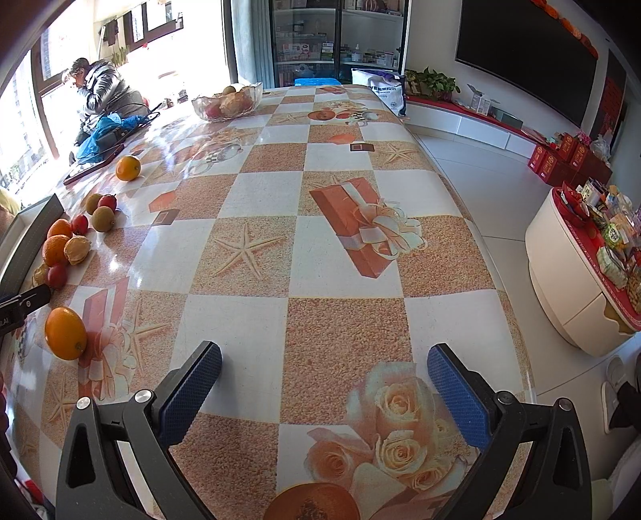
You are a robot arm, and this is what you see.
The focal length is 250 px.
<question>What's the camera depth reading for the spot at (371, 191)?
Options: 18.7 cm | 40.8 cm</question>
<answer>18.7 cm</answer>
<question>Tell me which of the spot at (527, 274) and the spot at (451, 115) is more distant from the lens.
Options: the spot at (527, 274) | the spot at (451, 115)</question>
<answer>the spot at (451, 115)</answer>
<question>The spot at (222, 241) vs the spot at (250, 420): how much deeper into the scene is the first?
Options: 6.5 cm | 13.5 cm</question>
<answer>6.5 cm</answer>
<question>In this picture, how far from the camera is the spot at (144, 229)?
Options: 10.8 cm | 25.9 cm | 16.7 cm | 40.2 cm</question>
<answer>16.7 cm</answer>
<question>Tell me the distance from the camera to the spot at (355, 223).
Options: 16.5 cm | 33.9 cm</question>
<answer>16.5 cm</answer>
<question>Please compute the straight-line distance between the spot at (527, 274) and the spot at (355, 223).
Options: 109.0 cm | 36.6 cm | 63.2 cm</question>
<answer>109.0 cm</answer>
